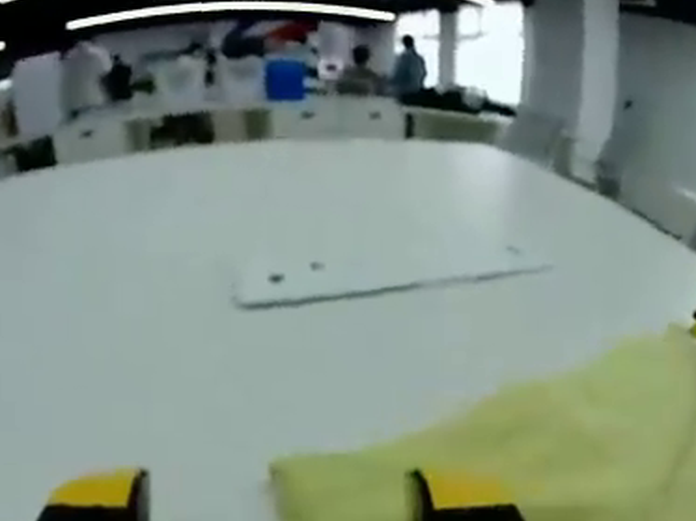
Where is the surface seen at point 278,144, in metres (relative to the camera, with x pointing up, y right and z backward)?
(0.230, -0.129, -0.754)

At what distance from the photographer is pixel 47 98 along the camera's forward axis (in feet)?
4.862

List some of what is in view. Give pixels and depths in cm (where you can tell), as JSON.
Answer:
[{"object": "pale yellow garment", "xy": [618, 484]}, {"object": "flat white strip", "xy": [385, 273], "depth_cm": 29.5}, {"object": "white table", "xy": [38, 335], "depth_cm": 19.0}]

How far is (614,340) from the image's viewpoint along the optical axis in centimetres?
24.4

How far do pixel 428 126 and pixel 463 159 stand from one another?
2.520m

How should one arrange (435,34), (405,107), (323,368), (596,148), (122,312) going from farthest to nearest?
(435,34) → (596,148) → (405,107) → (122,312) → (323,368)

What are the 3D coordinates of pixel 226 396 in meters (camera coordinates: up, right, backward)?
(-0.064, -0.056, -0.173)

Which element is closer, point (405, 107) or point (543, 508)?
point (543, 508)

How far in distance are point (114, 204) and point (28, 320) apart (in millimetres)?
247

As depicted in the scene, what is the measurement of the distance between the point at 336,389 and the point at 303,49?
622.7cm

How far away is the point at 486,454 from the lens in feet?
0.499

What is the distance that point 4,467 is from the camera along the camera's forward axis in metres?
0.106

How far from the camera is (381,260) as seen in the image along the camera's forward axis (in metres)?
0.315

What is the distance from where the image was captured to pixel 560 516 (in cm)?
12.1

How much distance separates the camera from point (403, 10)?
18.152 feet

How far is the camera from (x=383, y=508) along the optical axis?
0.125 m

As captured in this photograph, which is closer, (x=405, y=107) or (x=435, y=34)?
(x=405, y=107)

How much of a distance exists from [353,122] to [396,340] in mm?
2128
